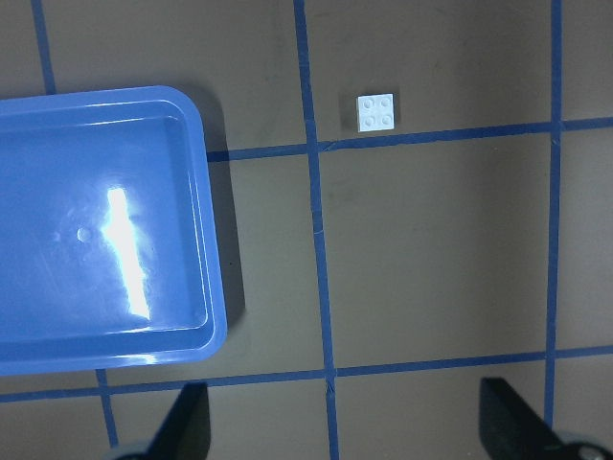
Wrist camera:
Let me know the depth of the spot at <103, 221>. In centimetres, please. 44.8 centimetres
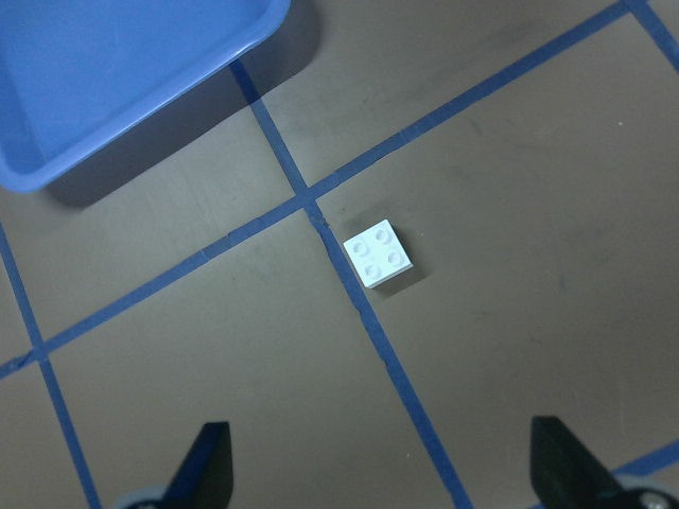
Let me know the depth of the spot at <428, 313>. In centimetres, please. 31.3 centimetres
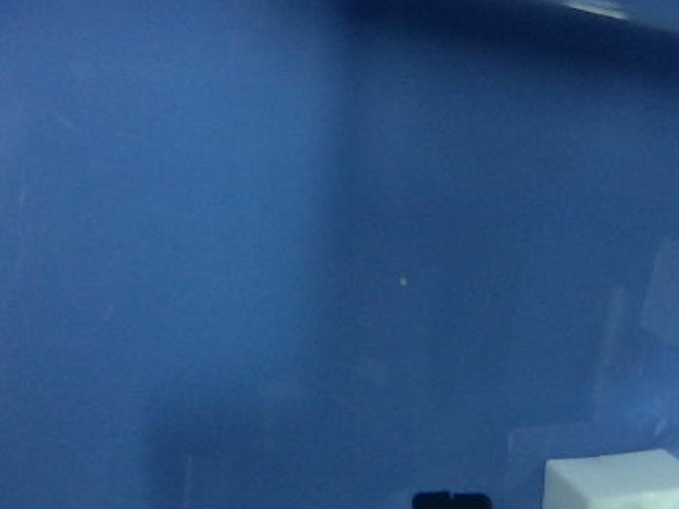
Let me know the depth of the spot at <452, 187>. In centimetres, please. 15.9 centimetres
